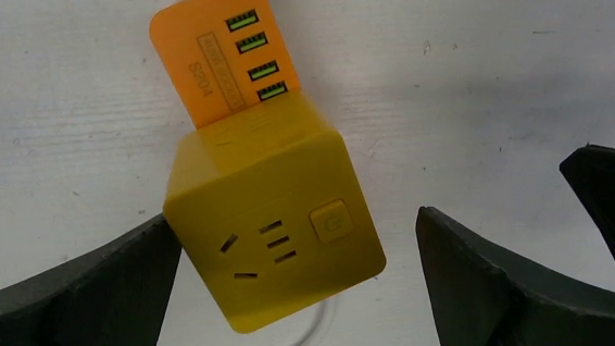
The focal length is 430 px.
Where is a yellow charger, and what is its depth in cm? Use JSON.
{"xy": [265, 207], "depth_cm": 13.0}
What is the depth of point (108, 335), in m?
0.095
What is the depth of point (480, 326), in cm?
9.3
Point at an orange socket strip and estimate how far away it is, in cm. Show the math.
Position in the image: (216, 40)
Edge pixels: (168, 73), (278, 29)
Apparent span = √((278 - 168)² + (73 - 29)²) = 118 px
Real span ≈ 4.7 cm
Depth = focal length × real span / apparent span = 430 × 4.7 / 118 = 17.1 cm
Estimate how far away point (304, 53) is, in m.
0.205
